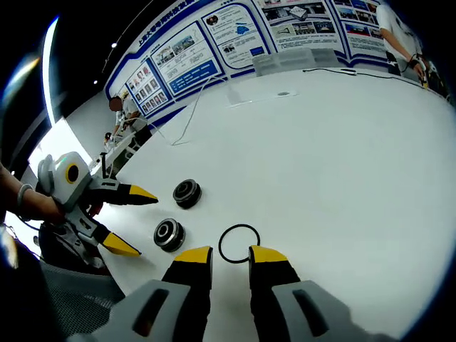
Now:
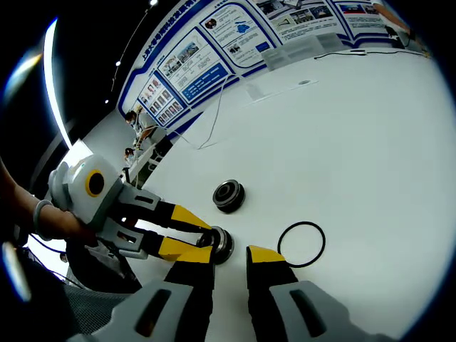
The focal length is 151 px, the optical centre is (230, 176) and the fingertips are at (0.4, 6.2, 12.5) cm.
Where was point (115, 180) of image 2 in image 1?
[87, 173]
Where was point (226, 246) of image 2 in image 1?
[178, 236]
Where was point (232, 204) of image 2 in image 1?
[188, 201]
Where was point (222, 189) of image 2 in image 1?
[182, 186]
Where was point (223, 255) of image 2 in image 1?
[174, 244]
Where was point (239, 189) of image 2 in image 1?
[196, 188]
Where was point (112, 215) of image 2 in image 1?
[80, 203]
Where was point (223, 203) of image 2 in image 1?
[180, 199]
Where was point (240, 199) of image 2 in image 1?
[195, 197]
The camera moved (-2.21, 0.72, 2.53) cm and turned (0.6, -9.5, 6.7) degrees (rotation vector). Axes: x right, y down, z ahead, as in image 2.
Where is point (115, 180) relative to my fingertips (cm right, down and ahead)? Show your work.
Same point in image 1: (87, 173)
Lens distortion: too large to triangulate
Estimated depth: about 14.1 cm
Right of the camera: about -13.6 cm
Down from the camera: about 0.5 cm
From the fingertips = (right, down, depth) - fingertips = (-13.6, 0.5, 14.1) - (0.4, 6.2, 12.5) = (-14.0, -5.7, 1.6) cm
Would the fingertips close on that exact spot? no
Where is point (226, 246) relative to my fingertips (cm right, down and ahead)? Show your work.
Same point in image 1: (178, 236)
Lens distortion: too large to triangulate
Estimated depth: about 14.2 cm
Right of the camera: about -0.4 cm
Down from the camera: about 7.0 cm
From the fingertips = (right, down, depth) - fingertips = (-0.4, 7.0, 14.2) - (0.4, 6.2, 12.5) = (-0.8, 0.8, 1.7) cm
Would the fingertips close on that exact spot? no
